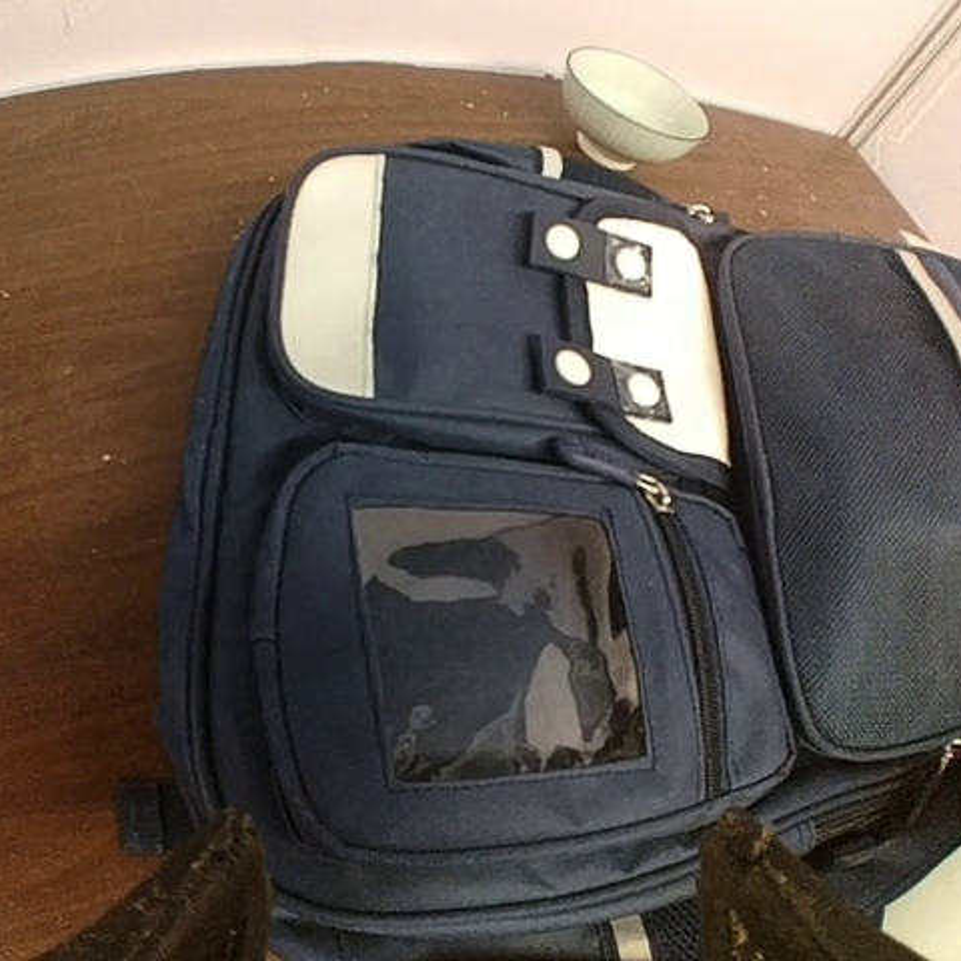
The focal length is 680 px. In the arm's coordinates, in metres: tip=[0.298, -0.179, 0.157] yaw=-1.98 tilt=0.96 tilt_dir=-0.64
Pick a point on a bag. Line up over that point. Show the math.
Bag: pixel (613, 519)
Where the gripper would land: (398, 843)
Gap right in the image ≈ 0.065 m
Gap up in the image ≈ 0.100 m
Image right, in the arm's axes = (cos(yaw), sin(yaw)) = (cos(-1.98), sin(-1.98)) = (-0.398, -0.917)
Image up, in the arm's axes = (-sin(yaw), cos(yaw)) = (0.917, -0.398)
Move = gap right × image right + gap up × image up = 0.065 × (-0.398, -0.917) + 0.100 × (0.917, -0.398) = (0.066, -0.099) m
New position = tip + move = (0.298, -0.179) + (0.066, -0.099) = (0.364, -0.278) m
Length of the move = √(0.066² + (-0.099)²) = 0.119 m
Lined up to begin with (within 0.02 m)? 0.119 ≥ 0.02, so no
